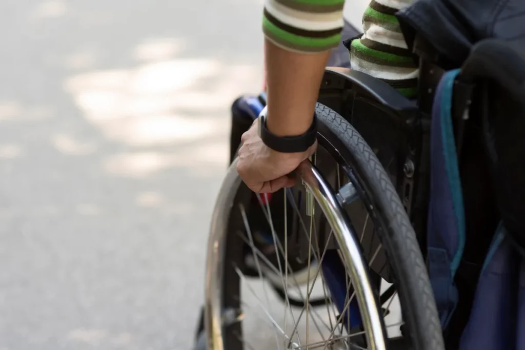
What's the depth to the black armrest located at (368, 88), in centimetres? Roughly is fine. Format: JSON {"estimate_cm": 113}
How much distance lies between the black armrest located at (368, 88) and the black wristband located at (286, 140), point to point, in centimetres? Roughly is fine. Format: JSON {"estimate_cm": 13}
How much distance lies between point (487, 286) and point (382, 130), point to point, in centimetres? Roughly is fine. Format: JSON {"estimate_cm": 24}
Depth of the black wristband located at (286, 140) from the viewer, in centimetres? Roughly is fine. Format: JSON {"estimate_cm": 108}
